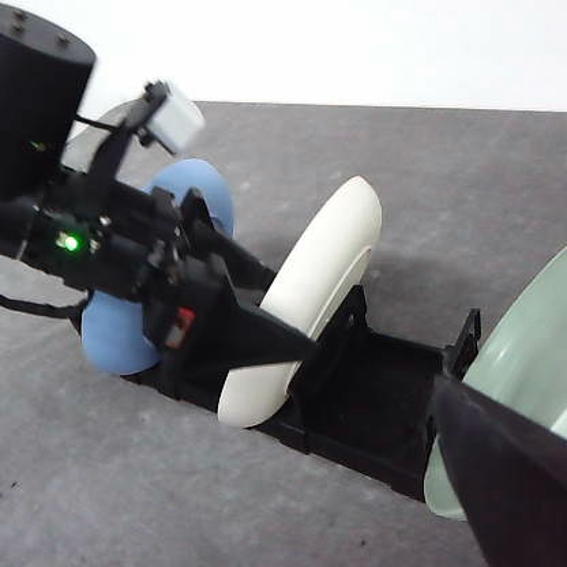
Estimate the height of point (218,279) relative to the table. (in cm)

about 20.4 centimetres

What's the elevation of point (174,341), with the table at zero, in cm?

about 18.0 centimetres

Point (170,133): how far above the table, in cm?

about 27.2 centimetres

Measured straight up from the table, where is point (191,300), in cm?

about 20.1 centimetres

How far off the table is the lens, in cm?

about 40.7 centimetres

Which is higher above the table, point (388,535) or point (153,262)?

point (153,262)

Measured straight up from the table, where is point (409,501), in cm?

about 0.0 centimetres

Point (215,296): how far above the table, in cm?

about 19.9 centimetres

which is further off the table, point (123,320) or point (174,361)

point (174,361)

